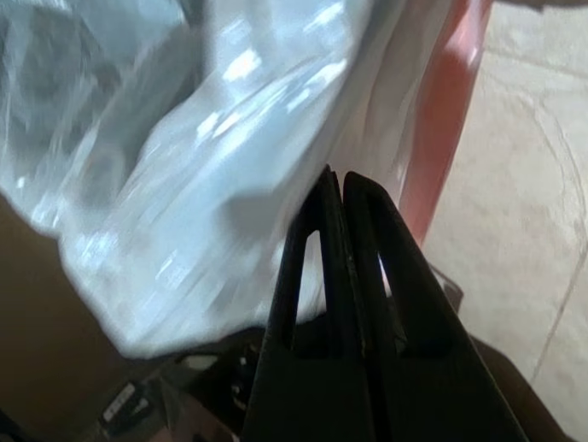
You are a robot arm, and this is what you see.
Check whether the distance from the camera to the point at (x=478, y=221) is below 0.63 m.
yes
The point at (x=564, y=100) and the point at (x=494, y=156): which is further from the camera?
the point at (x=494, y=156)
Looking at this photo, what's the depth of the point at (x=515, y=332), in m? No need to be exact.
0.55 m
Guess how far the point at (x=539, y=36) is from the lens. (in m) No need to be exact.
0.37 m
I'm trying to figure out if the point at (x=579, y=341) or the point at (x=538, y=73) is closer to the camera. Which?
the point at (x=538, y=73)
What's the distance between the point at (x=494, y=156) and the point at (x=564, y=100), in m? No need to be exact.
0.08 m
